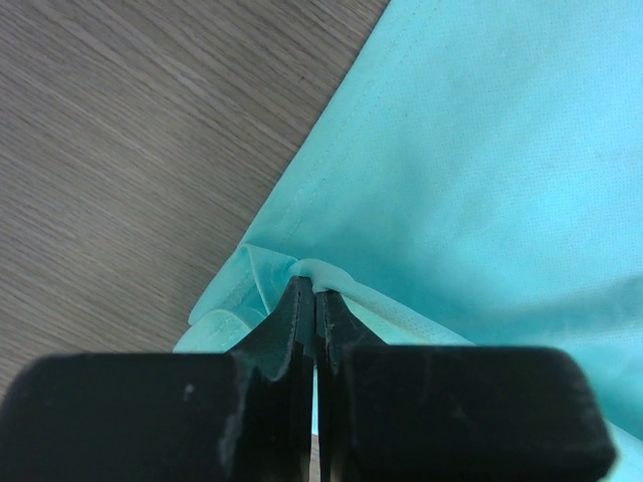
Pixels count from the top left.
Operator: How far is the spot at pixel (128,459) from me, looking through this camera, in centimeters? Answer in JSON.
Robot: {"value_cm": 2.9}
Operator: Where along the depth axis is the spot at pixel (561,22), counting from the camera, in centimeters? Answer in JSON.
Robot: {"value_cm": 15.9}
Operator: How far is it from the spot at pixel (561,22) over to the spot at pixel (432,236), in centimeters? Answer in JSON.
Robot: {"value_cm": 10.1}
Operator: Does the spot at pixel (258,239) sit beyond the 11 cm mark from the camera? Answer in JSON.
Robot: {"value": true}
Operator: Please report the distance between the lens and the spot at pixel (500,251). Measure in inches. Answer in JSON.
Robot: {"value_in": 7.2}
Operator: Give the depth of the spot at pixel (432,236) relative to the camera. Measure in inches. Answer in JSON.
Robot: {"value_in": 7.1}
